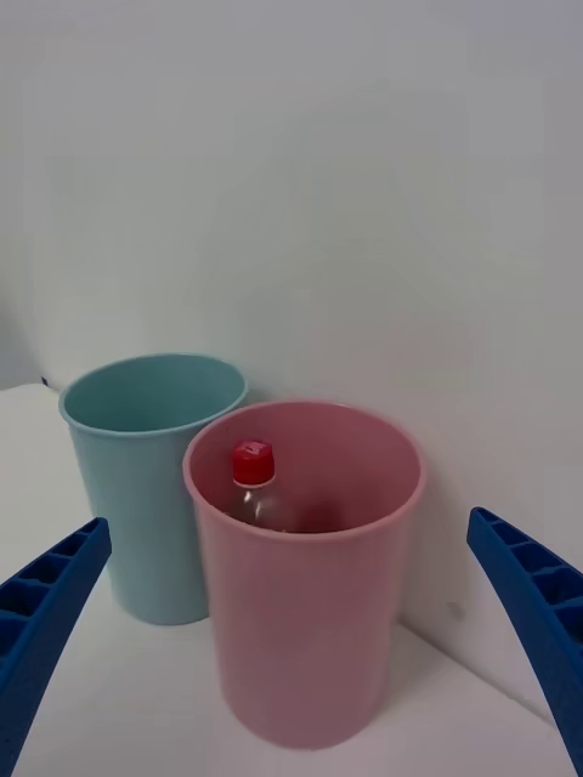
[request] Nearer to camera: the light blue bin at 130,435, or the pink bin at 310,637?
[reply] pink bin
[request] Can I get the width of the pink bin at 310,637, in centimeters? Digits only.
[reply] 13.5
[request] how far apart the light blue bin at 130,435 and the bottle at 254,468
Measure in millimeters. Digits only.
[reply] 96
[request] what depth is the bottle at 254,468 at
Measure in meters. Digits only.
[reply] 0.363
